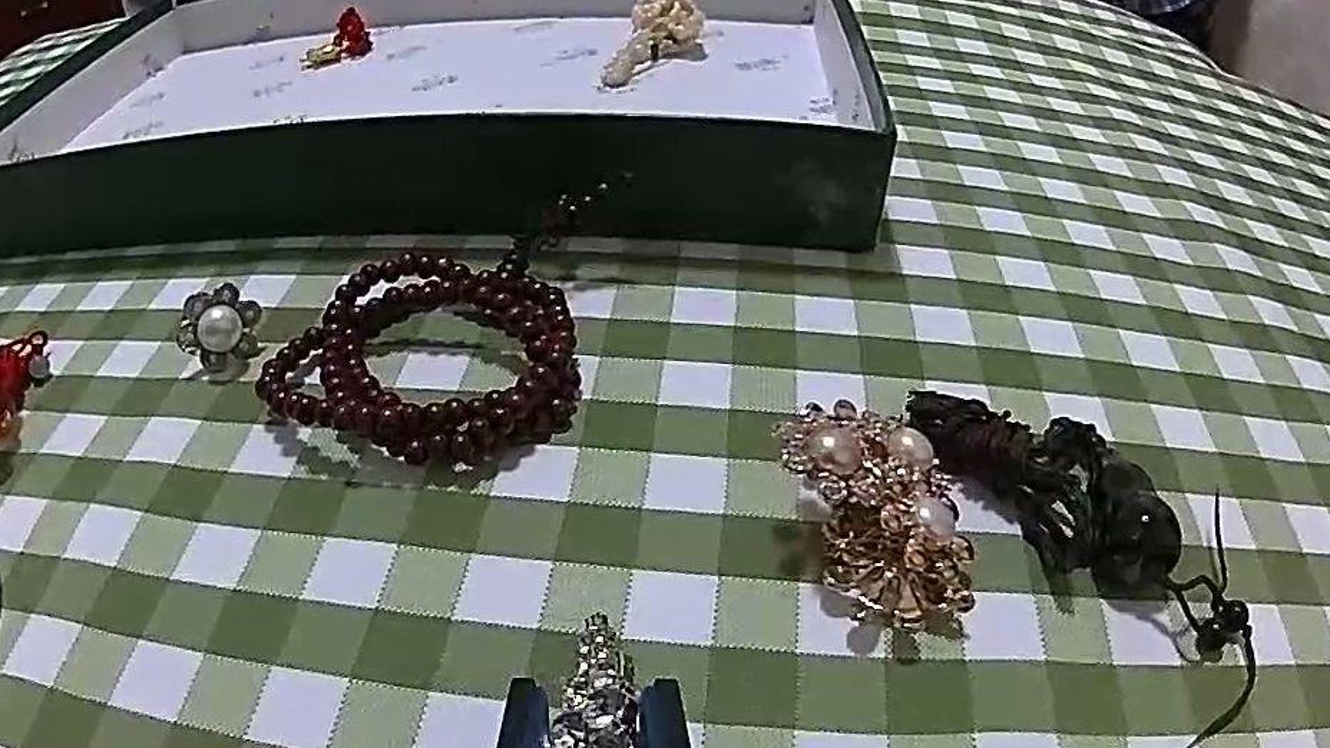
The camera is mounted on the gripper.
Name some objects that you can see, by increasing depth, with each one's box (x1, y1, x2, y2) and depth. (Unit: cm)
pearl gold brooch: [777, 401, 975, 629]; 14.2 cm
dark red bead bracelet: [258, 251, 580, 469]; 18.6 cm
pearl gold brooch: [175, 282, 262, 377]; 19.1 cm

